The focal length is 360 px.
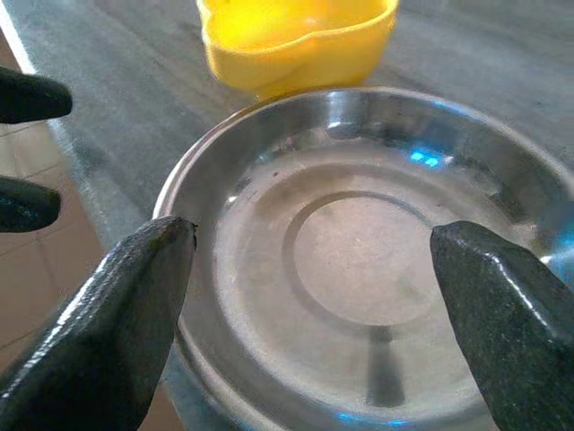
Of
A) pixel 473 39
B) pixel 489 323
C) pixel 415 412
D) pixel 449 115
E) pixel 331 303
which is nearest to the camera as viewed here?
pixel 489 323

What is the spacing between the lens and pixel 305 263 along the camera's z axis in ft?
0.518

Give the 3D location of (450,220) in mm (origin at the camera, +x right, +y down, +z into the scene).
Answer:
(77, 5, 167)

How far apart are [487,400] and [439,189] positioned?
0.390 ft

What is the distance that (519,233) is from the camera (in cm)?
16.2

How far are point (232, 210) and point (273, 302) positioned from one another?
0.053m

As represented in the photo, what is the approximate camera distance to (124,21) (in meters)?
0.312

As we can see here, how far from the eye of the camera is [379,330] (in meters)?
0.138

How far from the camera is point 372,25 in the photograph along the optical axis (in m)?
0.179

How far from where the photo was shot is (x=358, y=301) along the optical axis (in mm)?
146

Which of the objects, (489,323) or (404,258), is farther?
(404,258)

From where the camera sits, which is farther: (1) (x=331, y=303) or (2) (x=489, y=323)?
(1) (x=331, y=303)

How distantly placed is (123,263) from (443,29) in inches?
13.03

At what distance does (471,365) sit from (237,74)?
0.545 ft

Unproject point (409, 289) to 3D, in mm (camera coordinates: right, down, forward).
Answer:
(51, 32, 148)

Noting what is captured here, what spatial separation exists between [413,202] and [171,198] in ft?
0.366

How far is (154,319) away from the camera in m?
0.072

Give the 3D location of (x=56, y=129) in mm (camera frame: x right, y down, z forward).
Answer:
(-137, -49, 219)

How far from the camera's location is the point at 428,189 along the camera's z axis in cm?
17.6

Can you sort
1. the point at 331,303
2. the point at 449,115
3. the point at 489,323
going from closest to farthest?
the point at 489,323 → the point at 331,303 → the point at 449,115

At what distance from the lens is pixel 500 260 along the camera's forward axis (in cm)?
7.0

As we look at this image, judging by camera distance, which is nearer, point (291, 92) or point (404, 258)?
point (404, 258)

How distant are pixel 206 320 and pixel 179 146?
0.363 ft
